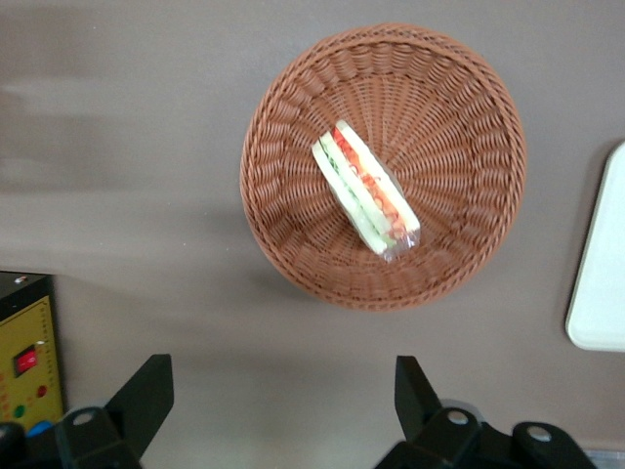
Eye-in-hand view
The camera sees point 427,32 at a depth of 0.353 meters.
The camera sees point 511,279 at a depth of 0.476 meters.
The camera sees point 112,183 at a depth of 0.450 meters.
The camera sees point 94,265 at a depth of 0.477 meters.
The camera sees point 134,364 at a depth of 0.514 meters.
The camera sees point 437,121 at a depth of 0.411 meters.
